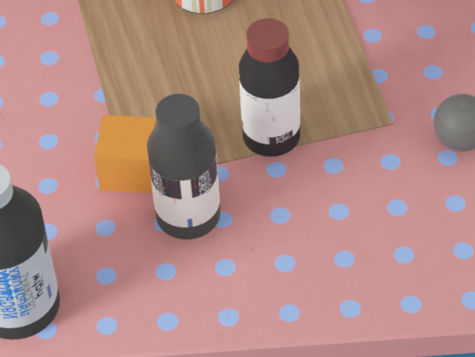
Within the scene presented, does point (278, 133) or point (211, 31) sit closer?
point (278, 133)

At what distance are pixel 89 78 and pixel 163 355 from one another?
262mm

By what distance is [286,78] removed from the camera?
1239 millimetres

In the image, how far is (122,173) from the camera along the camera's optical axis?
1268 millimetres

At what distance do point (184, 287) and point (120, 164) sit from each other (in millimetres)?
102

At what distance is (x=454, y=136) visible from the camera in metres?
1.270

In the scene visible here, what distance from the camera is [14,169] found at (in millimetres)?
1304

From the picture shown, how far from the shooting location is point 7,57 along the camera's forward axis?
1.374 metres

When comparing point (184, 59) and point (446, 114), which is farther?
point (184, 59)

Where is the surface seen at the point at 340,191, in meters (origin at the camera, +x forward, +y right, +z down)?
(1.279, 0.075, 0.010)

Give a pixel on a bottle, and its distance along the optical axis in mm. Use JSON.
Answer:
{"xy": [183, 169], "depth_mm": 1195}

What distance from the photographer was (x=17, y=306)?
1.180 meters

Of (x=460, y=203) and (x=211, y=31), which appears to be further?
(x=211, y=31)

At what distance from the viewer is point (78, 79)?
135.7cm

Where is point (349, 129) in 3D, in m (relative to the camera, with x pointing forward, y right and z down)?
(1.313, 0.084, -0.037)

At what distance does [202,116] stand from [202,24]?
3.76 inches

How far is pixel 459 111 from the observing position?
4.158 ft

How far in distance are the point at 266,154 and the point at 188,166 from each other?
11.8 centimetres

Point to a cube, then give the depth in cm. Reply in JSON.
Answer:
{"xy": [124, 154], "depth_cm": 125.6}
